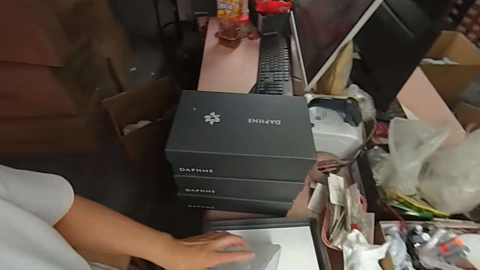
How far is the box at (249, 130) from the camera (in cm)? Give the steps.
Endpoints: (166, 143), (316, 152)
Physical size ≈ 34.1 cm
Apparent size = √((316 − 166)² + (152 − 143)²) = 150 px
Focal length ≈ 240 px
Distance from the camera = focal length × physical size / apparent size = 240 × 34.1 / 150 = 54.6 cm
